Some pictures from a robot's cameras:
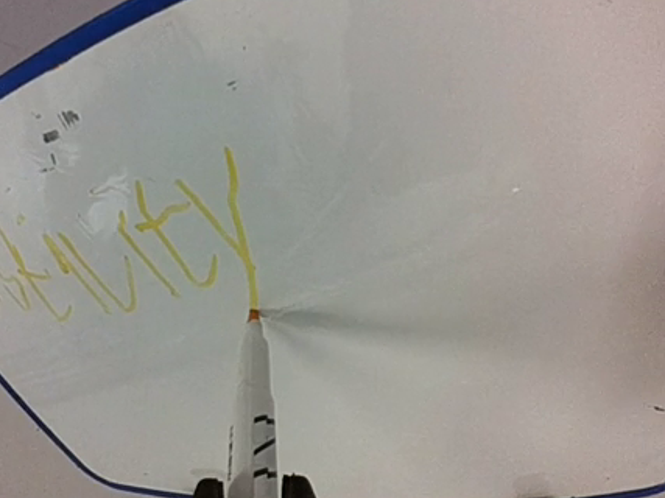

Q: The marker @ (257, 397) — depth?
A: The depth is 12.1 cm.
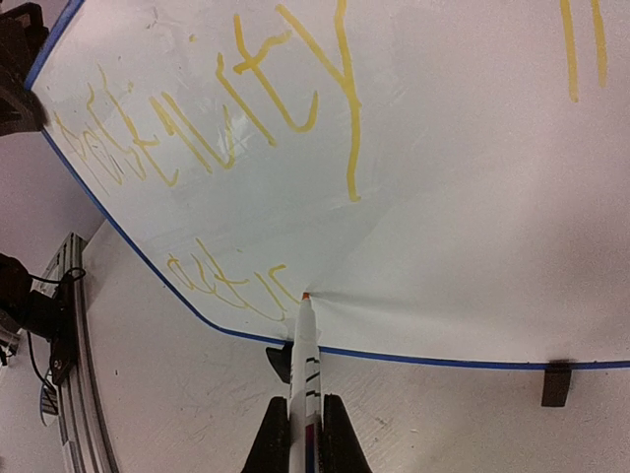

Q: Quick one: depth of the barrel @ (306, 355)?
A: 11.4 cm or so.
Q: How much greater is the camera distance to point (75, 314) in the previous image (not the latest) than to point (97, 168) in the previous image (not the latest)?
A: Point (75, 314) in the previous image (not the latest) is farther by 4.2 cm.
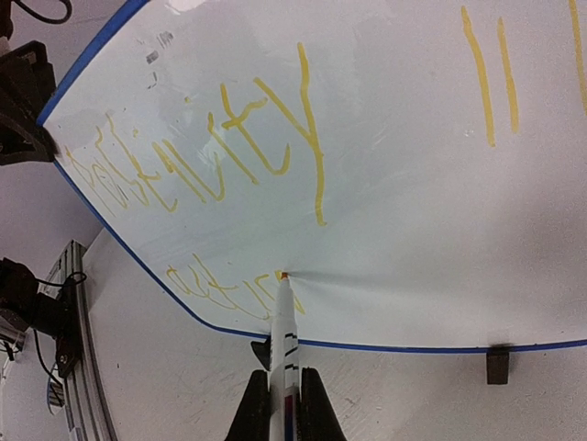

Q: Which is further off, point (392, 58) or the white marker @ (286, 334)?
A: The white marker @ (286, 334), by depth.
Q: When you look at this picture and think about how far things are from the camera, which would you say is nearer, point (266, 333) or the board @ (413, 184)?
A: I'd say the board @ (413, 184).
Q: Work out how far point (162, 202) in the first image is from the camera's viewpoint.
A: It's about 13.6 cm away.
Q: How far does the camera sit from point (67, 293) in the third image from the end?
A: That's 16.9 cm.
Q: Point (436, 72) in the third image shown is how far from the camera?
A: Around 6.6 cm.
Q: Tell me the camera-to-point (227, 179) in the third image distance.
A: The camera is 12.2 cm from point (227, 179) in the third image.
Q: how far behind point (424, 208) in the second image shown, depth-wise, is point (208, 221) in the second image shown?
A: Just about 4.8 cm.
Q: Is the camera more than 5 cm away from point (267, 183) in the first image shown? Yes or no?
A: Yes
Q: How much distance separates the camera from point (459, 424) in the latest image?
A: Around 14.2 cm.
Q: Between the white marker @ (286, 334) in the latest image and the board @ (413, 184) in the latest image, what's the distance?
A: I'd say 6.8 cm.
